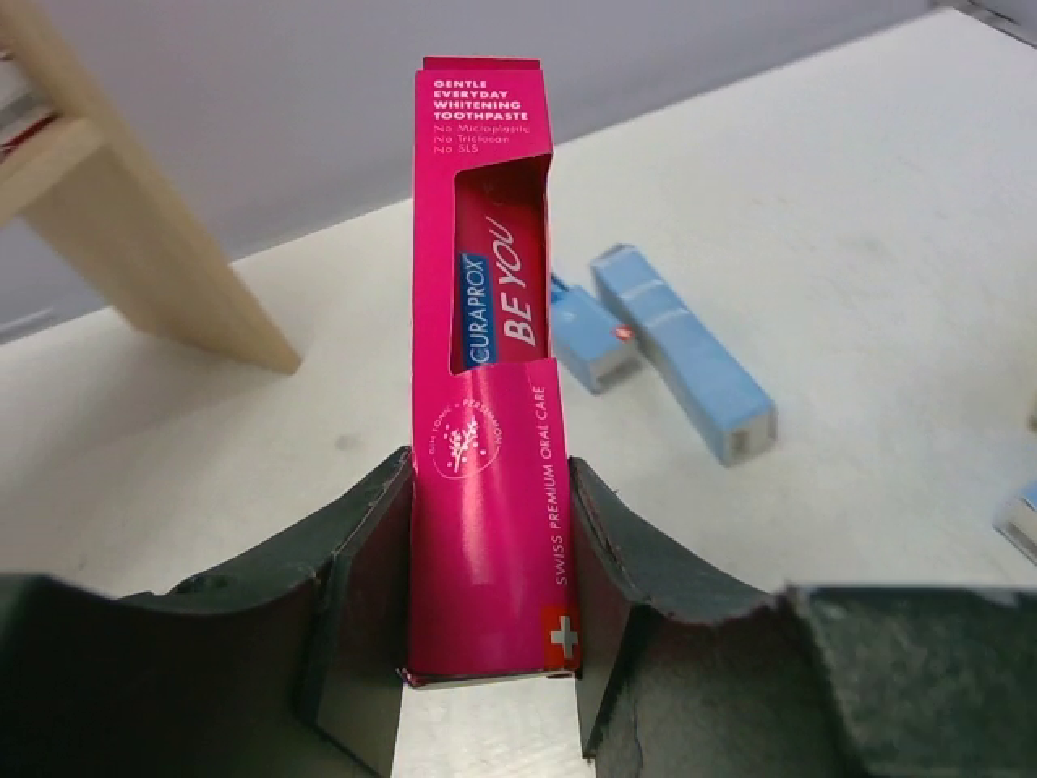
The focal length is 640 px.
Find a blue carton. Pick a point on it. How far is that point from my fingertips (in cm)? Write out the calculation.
Where the fingertips would meet: pixel (493, 469), depth ~ 14.9 cm
Blue carton: pixel (725, 404), depth ~ 33.8 cm
Ahead = object depth - fingertip depth = 33.8 - 14.9 = 18.9 cm
Right of the fingertips ~ 11.7 cm
Down from the fingertips ~ -1.3 cm
Straight-line distance = sqrt(ahead**2 + right**2 + down**2) = sqrt(18.9**2 + 11.7**2 + (-1.3)**2) = 22.3 cm
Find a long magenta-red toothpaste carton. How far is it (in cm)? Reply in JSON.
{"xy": [491, 543], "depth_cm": 11.5}
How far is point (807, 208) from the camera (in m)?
0.468
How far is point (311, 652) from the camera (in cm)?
6.8
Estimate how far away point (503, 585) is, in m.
0.113
